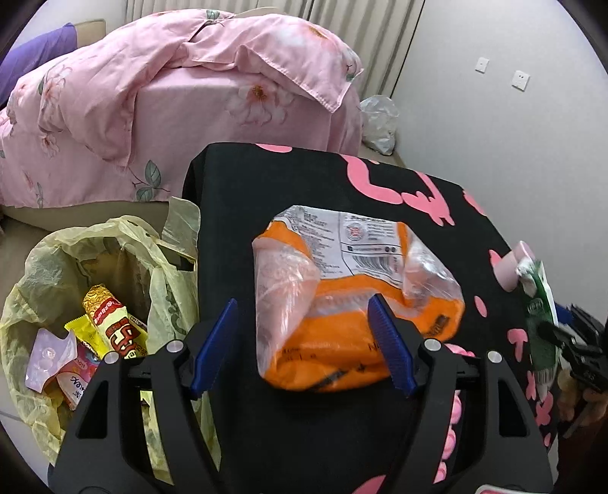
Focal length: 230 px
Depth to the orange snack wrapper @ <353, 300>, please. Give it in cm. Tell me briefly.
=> 12.5 cm, roughly.
